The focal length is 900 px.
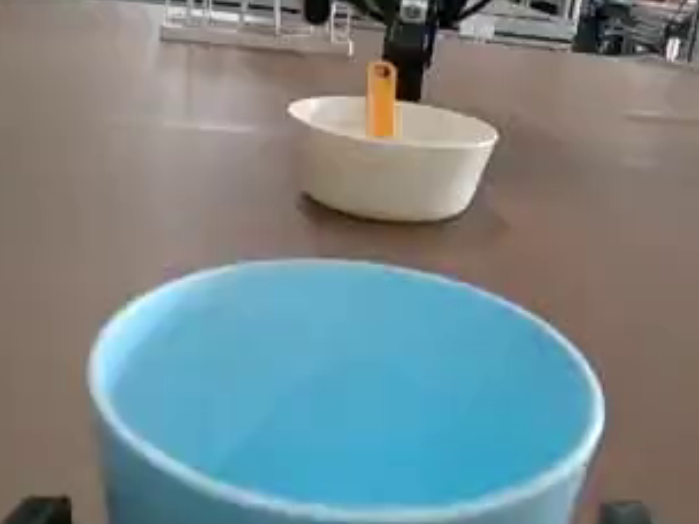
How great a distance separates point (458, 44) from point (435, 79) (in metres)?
0.37

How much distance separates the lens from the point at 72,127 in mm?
596

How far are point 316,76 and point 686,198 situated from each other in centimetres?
42.6

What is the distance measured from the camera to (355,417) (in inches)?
6.92

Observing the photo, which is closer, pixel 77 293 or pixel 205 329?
pixel 205 329

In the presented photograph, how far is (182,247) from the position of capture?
1.353 feet

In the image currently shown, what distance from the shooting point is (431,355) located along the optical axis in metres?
0.17

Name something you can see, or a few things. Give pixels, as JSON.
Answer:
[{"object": "cup", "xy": [350, 497]}]

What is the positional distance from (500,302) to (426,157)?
30.6cm

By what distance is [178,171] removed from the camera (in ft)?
1.74

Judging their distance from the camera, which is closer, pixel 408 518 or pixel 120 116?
pixel 408 518

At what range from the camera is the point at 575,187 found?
0.60 m

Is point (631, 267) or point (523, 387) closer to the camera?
point (523, 387)

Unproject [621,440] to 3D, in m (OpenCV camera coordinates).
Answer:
(0.089, 0.058, 0.290)

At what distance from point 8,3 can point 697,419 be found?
1115 mm

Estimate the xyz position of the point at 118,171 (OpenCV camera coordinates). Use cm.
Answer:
(-13.2, -5.3, 51.6)

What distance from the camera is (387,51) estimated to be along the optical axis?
615 mm

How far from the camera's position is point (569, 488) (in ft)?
0.39
